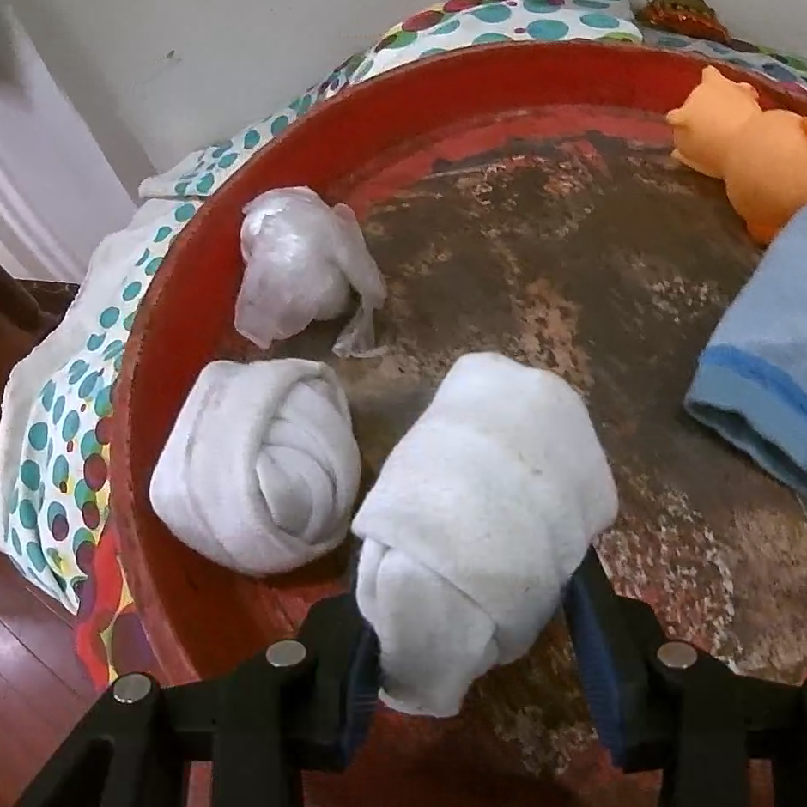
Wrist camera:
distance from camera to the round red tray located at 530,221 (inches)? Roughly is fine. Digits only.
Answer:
8
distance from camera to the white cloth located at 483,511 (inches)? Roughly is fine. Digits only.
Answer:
4
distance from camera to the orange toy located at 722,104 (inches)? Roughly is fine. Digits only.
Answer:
7
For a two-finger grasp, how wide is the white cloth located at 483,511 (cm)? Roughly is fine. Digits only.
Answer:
4
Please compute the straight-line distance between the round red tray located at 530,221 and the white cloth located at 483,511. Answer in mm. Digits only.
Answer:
146
